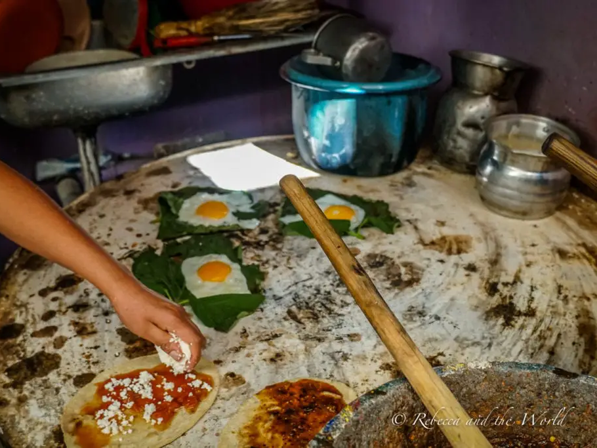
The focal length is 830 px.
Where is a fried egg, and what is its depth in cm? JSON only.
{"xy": [334, 211], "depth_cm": 135.5}
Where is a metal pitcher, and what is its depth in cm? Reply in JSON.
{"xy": [474, 105], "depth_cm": 142.8}
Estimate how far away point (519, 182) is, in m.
1.309
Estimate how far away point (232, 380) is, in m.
1.078
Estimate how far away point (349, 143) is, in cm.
142.8
